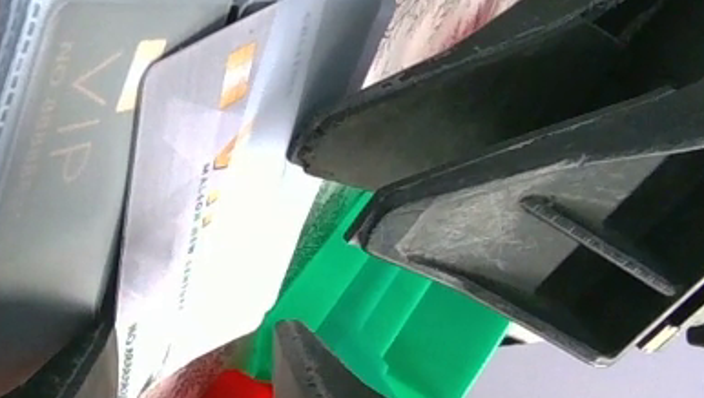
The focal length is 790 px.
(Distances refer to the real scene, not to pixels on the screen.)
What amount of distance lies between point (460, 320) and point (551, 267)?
227mm

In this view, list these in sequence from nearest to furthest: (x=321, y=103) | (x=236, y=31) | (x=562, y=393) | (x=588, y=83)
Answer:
(x=236, y=31), (x=321, y=103), (x=588, y=83), (x=562, y=393)

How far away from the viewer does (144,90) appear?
0.366 ft

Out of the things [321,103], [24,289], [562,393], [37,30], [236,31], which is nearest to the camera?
[37,30]

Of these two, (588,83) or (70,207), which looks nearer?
(70,207)

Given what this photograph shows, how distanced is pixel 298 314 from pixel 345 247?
0.038 meters

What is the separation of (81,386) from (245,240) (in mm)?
80

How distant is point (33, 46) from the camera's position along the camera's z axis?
3.26 inches

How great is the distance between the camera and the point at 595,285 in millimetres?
195

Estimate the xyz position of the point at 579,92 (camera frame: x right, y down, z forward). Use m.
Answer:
(0.055, -0.026, 0.210)

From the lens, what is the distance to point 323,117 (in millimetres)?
173

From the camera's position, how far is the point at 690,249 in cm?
18.8

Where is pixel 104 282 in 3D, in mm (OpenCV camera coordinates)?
(-42, 14, 129)

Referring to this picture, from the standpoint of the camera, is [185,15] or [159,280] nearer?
[185,15]

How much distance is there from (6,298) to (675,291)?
0.144 metres

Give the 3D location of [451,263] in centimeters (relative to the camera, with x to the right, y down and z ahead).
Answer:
(2.0, 1.4, 17.0)

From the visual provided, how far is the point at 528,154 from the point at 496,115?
39 millimetres

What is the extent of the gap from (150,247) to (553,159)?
8.0cm

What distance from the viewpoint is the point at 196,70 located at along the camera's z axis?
124mm

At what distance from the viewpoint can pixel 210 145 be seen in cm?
14.0

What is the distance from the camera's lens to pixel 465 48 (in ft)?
0.615

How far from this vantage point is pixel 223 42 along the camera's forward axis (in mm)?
127

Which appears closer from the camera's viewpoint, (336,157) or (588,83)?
(336,157)
